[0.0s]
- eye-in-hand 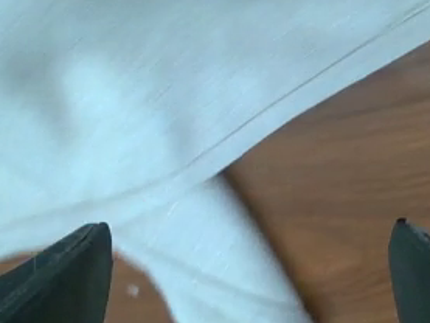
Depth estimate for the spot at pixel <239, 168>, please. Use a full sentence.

The spot at pixel <239, 168> appears at a camera distance of 0.243 metres.

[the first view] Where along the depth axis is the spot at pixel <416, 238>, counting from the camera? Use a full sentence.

The spot at pixel <416, 238> has a depth from the camera of 0.124 metres.

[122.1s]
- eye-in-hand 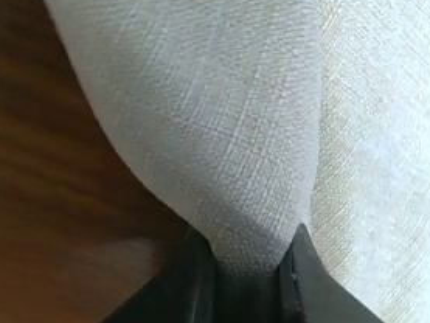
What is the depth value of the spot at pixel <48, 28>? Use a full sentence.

The range from the camera to the spot at pixel <48, 28> is 0.128 metres.

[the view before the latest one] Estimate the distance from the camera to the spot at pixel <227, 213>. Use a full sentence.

The photo places the spot at pixel <227, 213> at a depth of 0.258 metres.

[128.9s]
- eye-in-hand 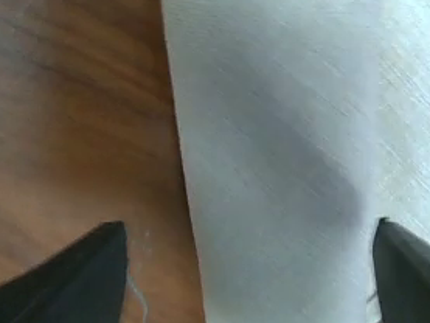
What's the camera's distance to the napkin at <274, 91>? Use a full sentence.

Seen from the camera, the napkin at <274, 91> lies at a depth of 0.145 metres.

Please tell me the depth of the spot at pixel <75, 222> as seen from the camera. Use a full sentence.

Looking through the camera, the spot at pixel <75, 222> is about 0.188 metres away.

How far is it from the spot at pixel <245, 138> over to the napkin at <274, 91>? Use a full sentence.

The distance separating the spot at pixel <245, 138> and the napkin at <274, 91> is roughly 0.014 metres.

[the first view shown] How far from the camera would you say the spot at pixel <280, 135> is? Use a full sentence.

The distance between the camera and the spot at pixel <280, 135> comes out to 0.230 metres.

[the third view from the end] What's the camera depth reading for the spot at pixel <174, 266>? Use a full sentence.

The spot at pixel <174, 266> lies at roughly 0.284 metres from the camera.

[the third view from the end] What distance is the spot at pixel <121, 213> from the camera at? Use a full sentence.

The spot at pixel <121, 213> sits 0.269 metres from the camera.

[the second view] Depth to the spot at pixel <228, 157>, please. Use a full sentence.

The depth of the spot at pixel <228, 157> is 0.119 metres.

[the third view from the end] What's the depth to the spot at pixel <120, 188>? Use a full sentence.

The distance from the camera to the spot at pixel <120, 188> is 0.261 metres.

